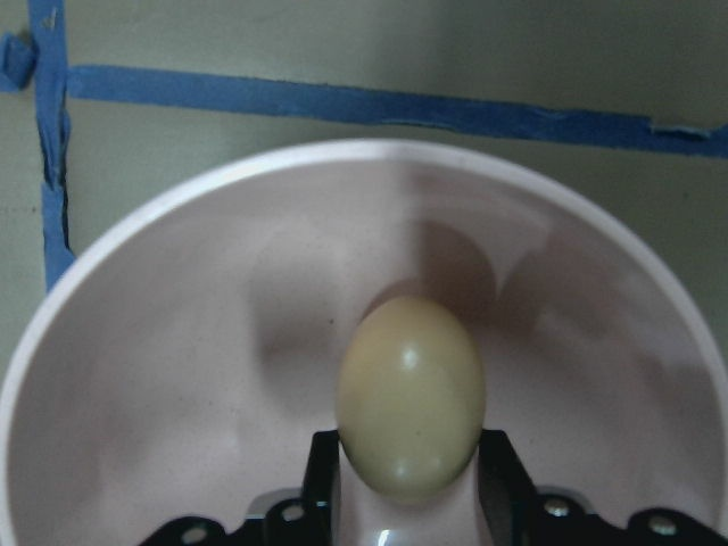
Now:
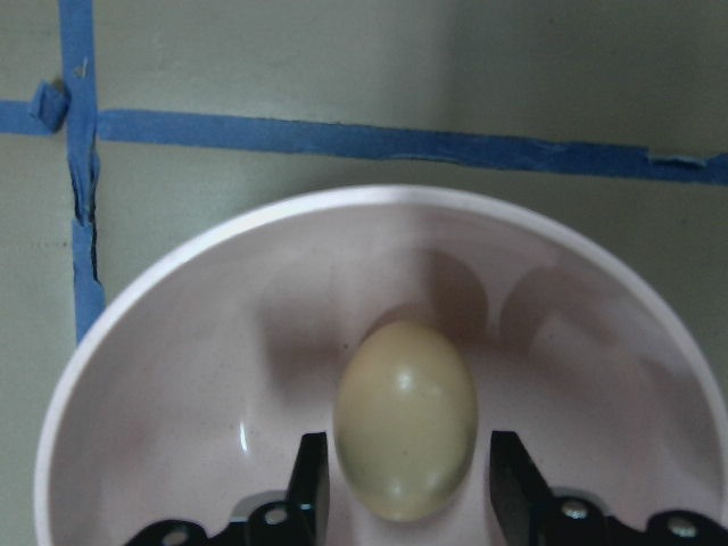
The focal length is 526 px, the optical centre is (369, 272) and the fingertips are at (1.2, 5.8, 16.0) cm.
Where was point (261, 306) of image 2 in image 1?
[247, 281]
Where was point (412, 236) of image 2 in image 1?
[405, 202]
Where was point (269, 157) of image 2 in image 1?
[251, 120]
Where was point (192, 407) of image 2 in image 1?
[177, 393]
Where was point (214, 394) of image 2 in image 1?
[201, 379]
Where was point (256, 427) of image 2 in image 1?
[250, 418]
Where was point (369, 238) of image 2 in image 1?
[359, 204]
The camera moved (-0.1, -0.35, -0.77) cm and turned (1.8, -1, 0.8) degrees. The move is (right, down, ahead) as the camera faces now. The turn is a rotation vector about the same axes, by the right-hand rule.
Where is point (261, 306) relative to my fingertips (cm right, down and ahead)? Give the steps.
In image 1: (247, 281)
Lens distortion: small
Without the rotation = (247, 281) rotated by (-1.8, 1, -0.8) degrees = (257, 299)
Parallax in y = 299 − 306 = -7 px, too small to triangulate
Estimated depth ≈ 15.7 cm
Right of the camera = (x − centre x) × depth / focal length = (261 − 369) × 15.7 / 526 = -3.2 cm
Down from the camera = (y − centre y) × depth / focal length = (306 − 272) × 15.7 / 526 = 1.0 cm
Offset = (right, down, depth) − fingertips = (-3.2, 1.0, 15.7) − (1.2, 5.8, 16.0) = (-4.4, -4.8, -0.3) cm
Between the fingers? no
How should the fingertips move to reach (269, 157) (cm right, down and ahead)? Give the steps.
In image 1: (251, 120)
Lens distortion: small
Without the rotation = (251, 120) rotated by (-1.8, 1, -0.8) degrees = (260, 140)
Parallax in y = 140 − 157 = -17 px
Pixels from centre = 140 − 272 = -132 px
Depth = (focal length × move down − pixels from centre × move ahead) / parallax = (526 × (-0.35) − (-132) × (-0.77)) / (-17) = (-184.1 − 101.64) / (-17) = -285.74 / (-17) = 16.8 cm
Right of the camera = (x − centre x) × depth / focal length = (269 − 369) × 16.8 / 526 = -3.2 cm
Down from the camera = (y − centre y) × depth / focal length = (157 − 272) × 16.8 / 526 = -3.7 cm
Offset = (right, down, depth) − fingertips = (-3.2, -3.7, 16.8) − (1.2, 5.8, 16.0) = (-4.4, -9.5, 0.8) cm
Between the fingers? no
